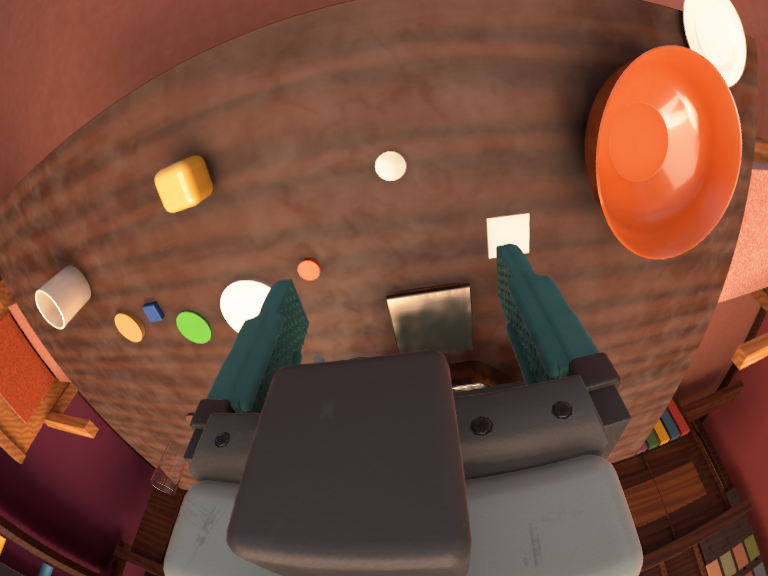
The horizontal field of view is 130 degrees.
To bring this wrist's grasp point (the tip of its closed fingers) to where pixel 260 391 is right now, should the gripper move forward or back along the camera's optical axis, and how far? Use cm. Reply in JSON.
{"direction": "back", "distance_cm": 4.8}

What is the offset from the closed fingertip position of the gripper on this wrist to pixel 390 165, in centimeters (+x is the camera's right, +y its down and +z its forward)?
(0.1, -11.9, 15.8)

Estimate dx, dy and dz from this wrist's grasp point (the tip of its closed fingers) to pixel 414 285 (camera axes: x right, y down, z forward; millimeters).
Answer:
(30, -3, 240)

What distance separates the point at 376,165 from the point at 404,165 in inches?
1.08

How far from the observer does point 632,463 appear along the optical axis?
1393 mm

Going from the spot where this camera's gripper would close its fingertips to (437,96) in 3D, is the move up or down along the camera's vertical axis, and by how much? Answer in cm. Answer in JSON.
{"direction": "up", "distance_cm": 18.0}

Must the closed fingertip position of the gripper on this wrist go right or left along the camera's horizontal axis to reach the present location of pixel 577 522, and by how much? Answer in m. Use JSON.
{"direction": "right", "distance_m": 0.027}

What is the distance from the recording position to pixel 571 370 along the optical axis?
8.0 centimetres

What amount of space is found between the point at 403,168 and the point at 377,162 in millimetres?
26

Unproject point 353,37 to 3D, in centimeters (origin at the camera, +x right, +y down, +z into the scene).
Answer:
(-2.8, -23.0, 25.1)

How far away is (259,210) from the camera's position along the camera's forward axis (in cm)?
34.9

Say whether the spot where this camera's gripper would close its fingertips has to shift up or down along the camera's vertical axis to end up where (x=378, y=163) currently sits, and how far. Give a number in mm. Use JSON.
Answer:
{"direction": "up", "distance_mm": 121}

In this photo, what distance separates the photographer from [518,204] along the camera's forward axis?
1.110 ft

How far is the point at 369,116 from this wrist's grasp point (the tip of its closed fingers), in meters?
0.213

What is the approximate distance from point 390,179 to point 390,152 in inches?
1.09

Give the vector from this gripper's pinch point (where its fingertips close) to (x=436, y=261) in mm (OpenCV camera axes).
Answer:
(54, -30, 222)

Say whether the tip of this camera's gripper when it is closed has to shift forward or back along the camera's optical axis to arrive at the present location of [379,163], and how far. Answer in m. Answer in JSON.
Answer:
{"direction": "forward", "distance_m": 0.158}

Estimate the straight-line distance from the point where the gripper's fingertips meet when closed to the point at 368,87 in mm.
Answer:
223

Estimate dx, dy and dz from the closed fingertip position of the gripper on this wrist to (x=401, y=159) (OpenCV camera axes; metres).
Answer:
(0.011, -0.124, 0.155)

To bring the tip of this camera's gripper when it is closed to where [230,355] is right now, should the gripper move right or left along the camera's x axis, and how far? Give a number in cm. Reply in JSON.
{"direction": "left", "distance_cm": 6.2}
